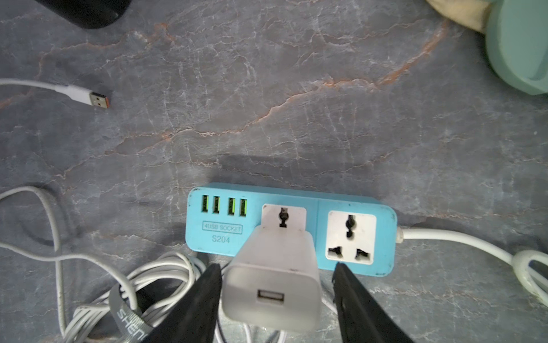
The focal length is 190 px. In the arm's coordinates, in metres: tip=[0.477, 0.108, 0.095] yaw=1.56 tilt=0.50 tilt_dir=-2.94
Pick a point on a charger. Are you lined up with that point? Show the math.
Charger: pixel (271, 295)
Going straight down, the gripper lands at: (275, 278)
Gap right in the image ≈ 0.000 m
Gap up in the image ≈ -0.001 m
Image right, in the arm's axes = (cos(yaw), sin(yaw)) = (cos(1.56), sin(1.56)) = (0.011, 1.000)
Image up, in the arm's axes = (-sin(yaw), cos(yaw)) = (-1.000, 0.011)
Move = gap right * image right + gap up * image up = 0.000 * (0.011, 1.000) + (-0.001) * (-1.000, 0.011) = (0.001, 0.000) m
Goal = tip + move = (0.477, 0.108) + (0.001, 0.000) = (0.478, 0.108) m
Length of the move = sqrt(0.001^2 + 0.000^2) = 0.001 m
Lined up (within 0.02 m)? 0.001 < 0.02, so yes
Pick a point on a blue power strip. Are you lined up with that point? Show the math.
Blue power strip: pixel (225, 206)
Going straight down, the gripper lands at: (275, 278)
Gap right in the image ≈ -0.044 m
Gap up in the image ≈ 0.025 m
Image right, in the arm's axes = (cos(yaw), sin(yaw)) = (cos(1.56), sin(1.56)) = (0.011, 1.000)
Image up, in the arm's axes = (-sin(yaw), cos(yaw)) = (-1.000, 0.011)
Move = gap right * image right + gap up * image up = -0.044 * (0.011, 1.000) + 0.025 * (-1.000, 0.011) = (-0.025, -0.044) m
Goal = tip + move = (0.477, 0.108) + (-0.025, -0.044) = (0.452, 0.064) m
Length of the move = sqrt((-0.025)^2 + (-0.044)^2) = 0.051 m
Lined up (within 0.02 m)? 0.051 >= 0.02, so no
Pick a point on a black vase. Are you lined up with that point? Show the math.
Black vase: pixel (88, 13)
Going straight down, the gripper lands at: (275, 278)
Gap right in the image ≈ -0.183 m
Gap up in the image ≈ 0.187 m
Image right, in the arm's axes = (cos(yaw), sin(yaw)) = (cos(1.56), sin(1.56)) = (0.011, 1.000)
Image up, in the arm's axes = (-sin(yaw), cos(yaw)) = (-1.000, 0.011)
Move = gap right * image right + gap up * image up = -0.183 * (0.011, 1.000) + 0.187 * (-1.000, 0.011) = (-0.189, -0.181) m
Goal = tip + move = (0.477, 0.108) + (-0.189, -0.181) = (0.288, -0.073) m
Length of the move = sqrt((-0.189)^2 + (-0.181)^2) = 0.262 m
Lined up (within 0.02 m)? 0.262 >= 0.02, so no
